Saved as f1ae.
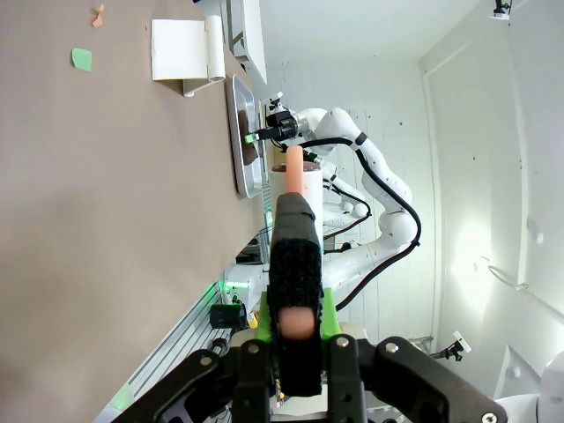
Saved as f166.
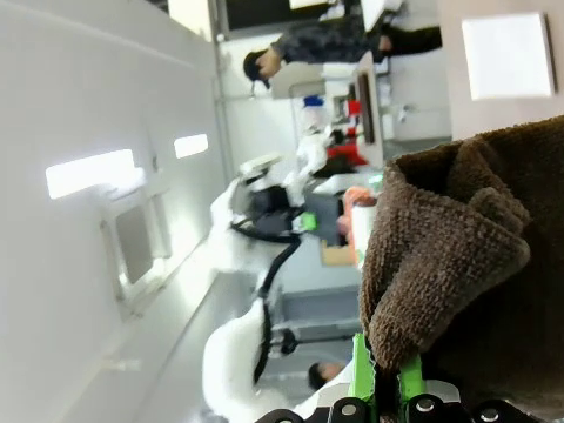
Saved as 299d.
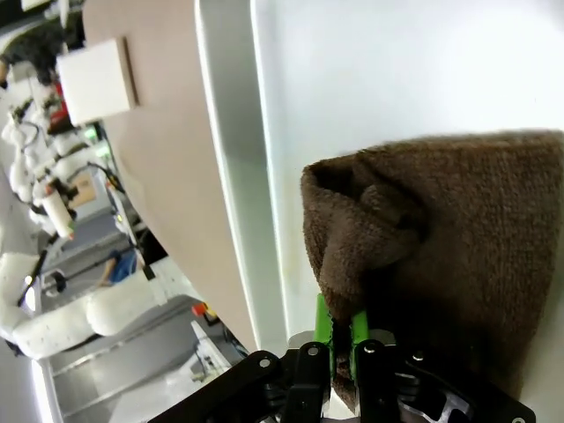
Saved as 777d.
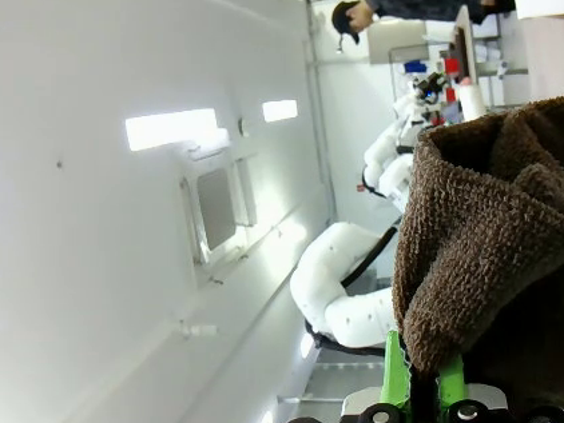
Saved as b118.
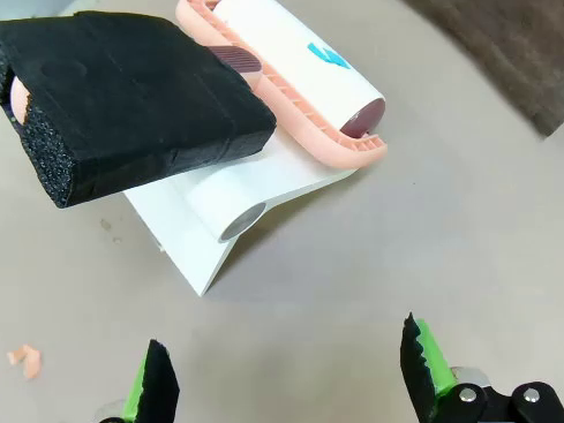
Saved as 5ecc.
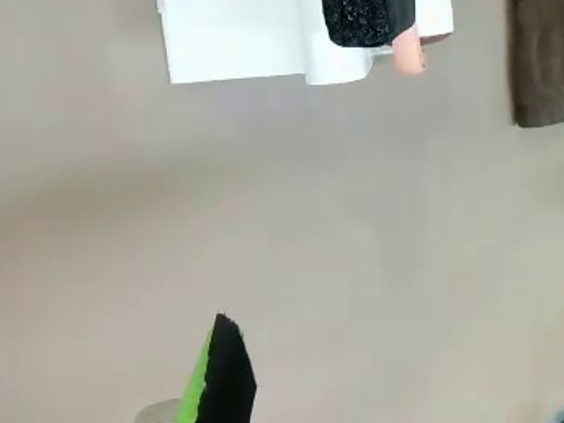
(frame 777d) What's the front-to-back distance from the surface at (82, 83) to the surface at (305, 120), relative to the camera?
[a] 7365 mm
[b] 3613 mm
[b]
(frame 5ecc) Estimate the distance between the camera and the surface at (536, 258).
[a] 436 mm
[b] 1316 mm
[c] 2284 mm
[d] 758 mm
[a]
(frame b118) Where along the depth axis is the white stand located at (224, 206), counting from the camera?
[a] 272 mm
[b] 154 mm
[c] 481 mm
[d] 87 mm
[b]
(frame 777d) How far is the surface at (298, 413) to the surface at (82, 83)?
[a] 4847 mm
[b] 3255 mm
[b]
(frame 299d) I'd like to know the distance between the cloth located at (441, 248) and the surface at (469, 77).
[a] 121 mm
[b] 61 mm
[b]
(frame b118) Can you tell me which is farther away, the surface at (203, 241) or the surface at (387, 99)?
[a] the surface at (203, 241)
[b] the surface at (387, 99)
[b]
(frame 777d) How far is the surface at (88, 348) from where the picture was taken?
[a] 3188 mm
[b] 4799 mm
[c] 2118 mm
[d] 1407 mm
[c]
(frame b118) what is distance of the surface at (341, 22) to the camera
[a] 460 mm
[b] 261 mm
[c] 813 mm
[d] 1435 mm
[b]
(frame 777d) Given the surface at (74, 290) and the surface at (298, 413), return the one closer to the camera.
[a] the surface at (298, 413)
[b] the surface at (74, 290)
[b]
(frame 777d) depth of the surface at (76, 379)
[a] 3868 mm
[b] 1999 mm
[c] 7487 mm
[b]
